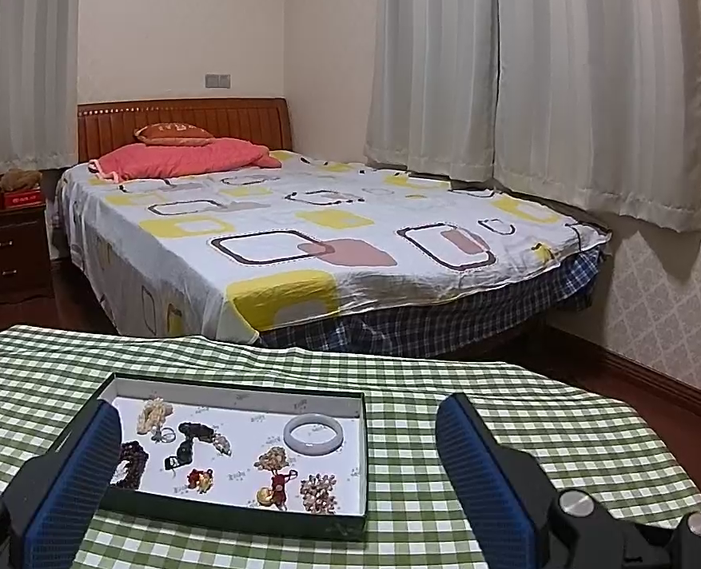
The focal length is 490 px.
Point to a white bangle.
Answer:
[313, 433]

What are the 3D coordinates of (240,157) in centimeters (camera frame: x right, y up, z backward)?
(-56.2, 66.0, -244.2)

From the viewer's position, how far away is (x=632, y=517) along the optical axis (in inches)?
16.76

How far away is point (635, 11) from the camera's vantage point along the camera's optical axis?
4.211ft

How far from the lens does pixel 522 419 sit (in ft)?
2.00

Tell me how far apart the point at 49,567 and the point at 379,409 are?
57.5 centimetres

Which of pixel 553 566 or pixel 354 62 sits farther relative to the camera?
pixel 354 62

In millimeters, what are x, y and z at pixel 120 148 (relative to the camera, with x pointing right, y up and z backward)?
(-1212, 737, -2338)

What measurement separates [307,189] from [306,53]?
1479mm

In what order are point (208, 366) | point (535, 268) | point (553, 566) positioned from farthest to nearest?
1. point (535, 268)
2. point (208, 366)
3. point (553, 566)

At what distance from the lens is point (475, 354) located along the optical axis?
1.32 m

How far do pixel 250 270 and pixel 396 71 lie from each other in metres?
1.71

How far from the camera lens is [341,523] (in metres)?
0.40

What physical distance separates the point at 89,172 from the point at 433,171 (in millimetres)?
1709

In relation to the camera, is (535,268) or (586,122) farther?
(586,122)

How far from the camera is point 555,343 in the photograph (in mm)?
1876

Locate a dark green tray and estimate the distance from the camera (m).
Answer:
(228, 517), 0.399 m

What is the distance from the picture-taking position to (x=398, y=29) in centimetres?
215.6

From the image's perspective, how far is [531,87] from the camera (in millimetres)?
1706
